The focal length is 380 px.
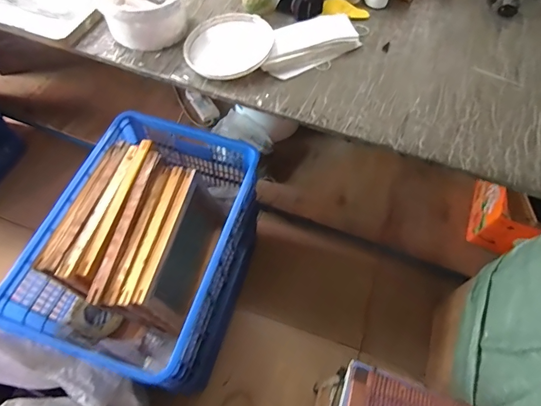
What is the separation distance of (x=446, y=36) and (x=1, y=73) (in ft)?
5.546

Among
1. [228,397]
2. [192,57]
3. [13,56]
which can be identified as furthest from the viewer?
[13,56]

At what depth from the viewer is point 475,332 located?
95.8cm

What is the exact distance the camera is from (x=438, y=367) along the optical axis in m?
1.169

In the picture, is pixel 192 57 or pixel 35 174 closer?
pixel 192 57

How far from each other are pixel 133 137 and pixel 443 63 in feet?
2.819

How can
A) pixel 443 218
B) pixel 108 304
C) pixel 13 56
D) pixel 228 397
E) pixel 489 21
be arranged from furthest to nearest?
pixel 13 56, pixel 443 218, pixel 228 397, pixel 489 21, pixel 108 304

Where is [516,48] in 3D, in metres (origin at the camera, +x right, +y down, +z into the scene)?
(0.642, -0.405, 0.969)

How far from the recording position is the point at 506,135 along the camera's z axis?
834 millimetres

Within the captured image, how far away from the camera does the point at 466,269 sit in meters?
1.252

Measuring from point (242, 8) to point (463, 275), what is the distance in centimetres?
107.4

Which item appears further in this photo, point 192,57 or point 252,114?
point 252,114

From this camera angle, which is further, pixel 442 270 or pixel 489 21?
pixel 442 270

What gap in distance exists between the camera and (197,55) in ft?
2.975

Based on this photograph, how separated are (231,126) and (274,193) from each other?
305 mm

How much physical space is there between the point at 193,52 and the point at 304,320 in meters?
0.992

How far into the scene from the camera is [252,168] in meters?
0.978

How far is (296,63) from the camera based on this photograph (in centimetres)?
91.2

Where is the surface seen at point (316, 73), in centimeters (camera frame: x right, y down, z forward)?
(11.2, -31.7, 91.6)

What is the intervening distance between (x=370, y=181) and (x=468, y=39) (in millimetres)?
547

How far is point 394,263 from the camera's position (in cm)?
137.6

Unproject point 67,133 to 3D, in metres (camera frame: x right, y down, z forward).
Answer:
(-0.789, -0.274, 1.486)

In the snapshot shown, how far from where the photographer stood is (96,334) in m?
1.030
